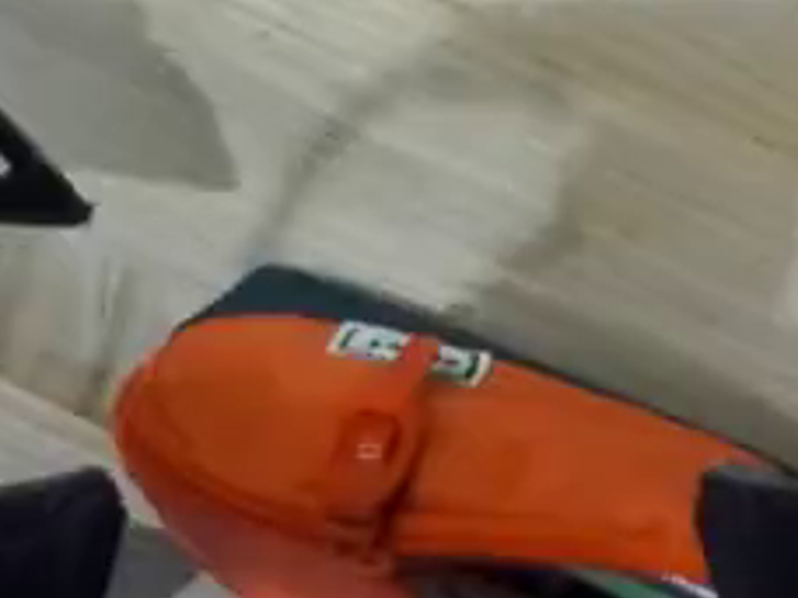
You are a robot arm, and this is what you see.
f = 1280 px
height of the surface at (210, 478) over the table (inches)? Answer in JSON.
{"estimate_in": 3.3}
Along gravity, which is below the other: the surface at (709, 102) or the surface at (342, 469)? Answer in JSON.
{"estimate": "surface at (709, 102)"}
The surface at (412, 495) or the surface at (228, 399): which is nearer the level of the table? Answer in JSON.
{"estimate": "surface at (228, 399)"}
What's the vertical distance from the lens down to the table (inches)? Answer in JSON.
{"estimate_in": 13.5}
